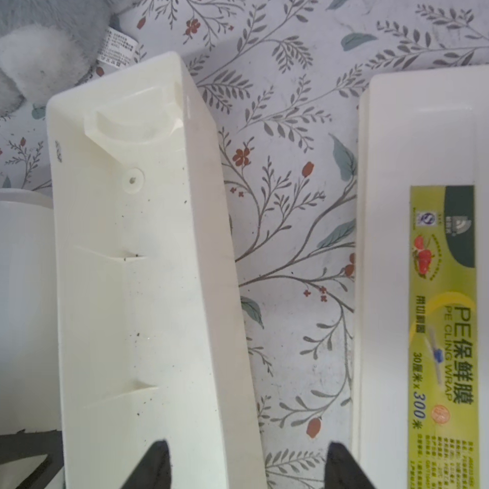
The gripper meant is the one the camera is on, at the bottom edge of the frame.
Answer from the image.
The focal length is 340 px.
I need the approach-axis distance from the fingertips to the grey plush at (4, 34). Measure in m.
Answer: about 0.214 m
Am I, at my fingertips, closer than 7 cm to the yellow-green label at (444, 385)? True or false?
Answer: false
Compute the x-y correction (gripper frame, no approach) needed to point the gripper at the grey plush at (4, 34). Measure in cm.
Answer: left by 17.1 cm and up by 12.1 cm
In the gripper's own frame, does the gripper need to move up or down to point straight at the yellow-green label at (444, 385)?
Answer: down
